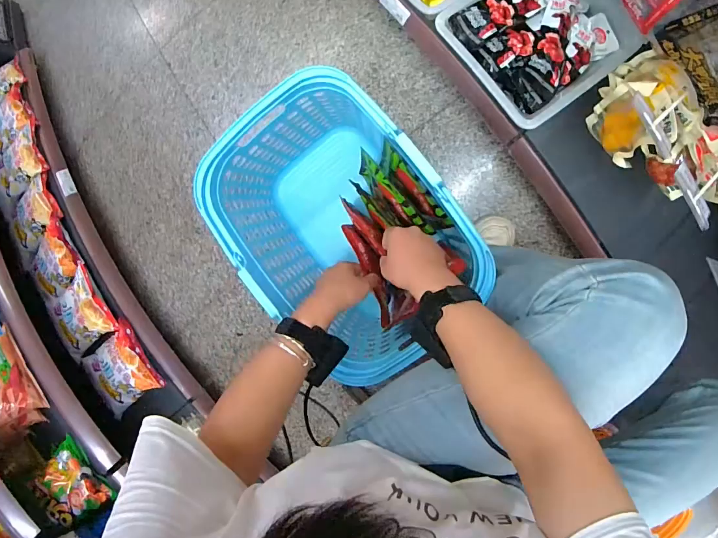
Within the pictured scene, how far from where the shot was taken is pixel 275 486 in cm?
31.0

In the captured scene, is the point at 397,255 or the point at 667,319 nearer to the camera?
the point at 667,319

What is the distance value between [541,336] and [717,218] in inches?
23.14

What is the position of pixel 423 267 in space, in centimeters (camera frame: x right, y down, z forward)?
(7.2, -0.2, 44.5)

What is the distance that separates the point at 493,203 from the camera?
0.788 m

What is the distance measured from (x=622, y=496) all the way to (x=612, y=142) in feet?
1.589

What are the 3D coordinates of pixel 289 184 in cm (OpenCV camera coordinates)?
(-14.6, -17.2, 81.5)

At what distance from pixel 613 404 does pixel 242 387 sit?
36.6 centimetres

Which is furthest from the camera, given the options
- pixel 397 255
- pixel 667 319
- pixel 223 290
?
pixel 223 290

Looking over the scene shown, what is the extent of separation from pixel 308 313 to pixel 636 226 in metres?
0.629

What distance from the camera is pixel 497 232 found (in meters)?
0.736

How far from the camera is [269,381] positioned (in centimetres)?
39.1

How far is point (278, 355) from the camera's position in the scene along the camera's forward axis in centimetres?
42.0

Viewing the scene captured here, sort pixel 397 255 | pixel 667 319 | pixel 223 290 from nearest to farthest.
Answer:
pixel 667 319
pixel 397 255
pixel 223 290

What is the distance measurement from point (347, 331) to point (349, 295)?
19.8 centimetres

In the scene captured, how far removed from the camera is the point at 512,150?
0.674 meters

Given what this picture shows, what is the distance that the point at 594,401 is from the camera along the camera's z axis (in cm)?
31.9

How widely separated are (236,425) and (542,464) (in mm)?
273

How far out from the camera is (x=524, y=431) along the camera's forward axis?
0.966ft

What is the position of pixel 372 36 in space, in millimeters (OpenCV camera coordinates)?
(16, -496, 759)

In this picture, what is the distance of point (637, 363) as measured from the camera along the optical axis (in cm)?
29.6
